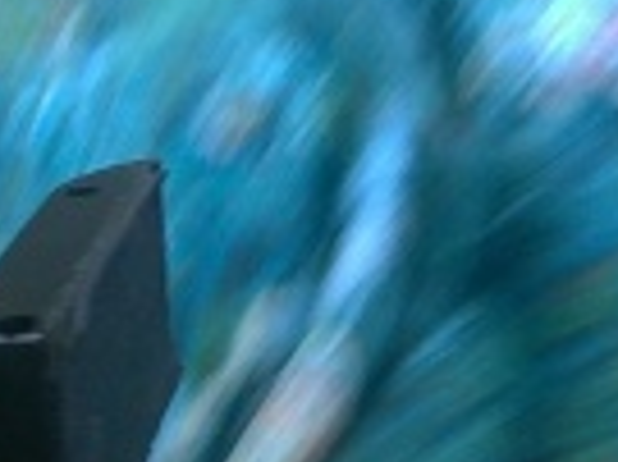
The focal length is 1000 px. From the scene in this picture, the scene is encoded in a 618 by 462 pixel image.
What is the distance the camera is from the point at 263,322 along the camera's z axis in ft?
0.54

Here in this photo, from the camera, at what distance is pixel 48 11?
19.1 centimetres

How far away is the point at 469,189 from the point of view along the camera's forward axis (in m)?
0.18

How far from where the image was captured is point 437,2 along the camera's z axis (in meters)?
0.21

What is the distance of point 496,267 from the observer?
0.575 ft

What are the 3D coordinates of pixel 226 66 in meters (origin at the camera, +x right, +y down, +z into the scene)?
(-0.016, -0.031, 0.188)

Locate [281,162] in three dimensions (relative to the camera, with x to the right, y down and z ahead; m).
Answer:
(-0.005, -0.013, 0.180)

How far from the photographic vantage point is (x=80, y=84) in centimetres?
18.4

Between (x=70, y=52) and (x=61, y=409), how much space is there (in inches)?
4.91

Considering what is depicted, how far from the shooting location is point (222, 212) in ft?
0.57

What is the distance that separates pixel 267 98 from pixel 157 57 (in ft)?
0.07

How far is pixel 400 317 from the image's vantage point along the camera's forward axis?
0.556 ft

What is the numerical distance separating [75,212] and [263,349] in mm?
72

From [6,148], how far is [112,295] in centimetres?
9.7

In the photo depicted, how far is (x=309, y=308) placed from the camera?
16.8 cm

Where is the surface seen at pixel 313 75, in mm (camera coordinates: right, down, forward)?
(1, -30, 190)
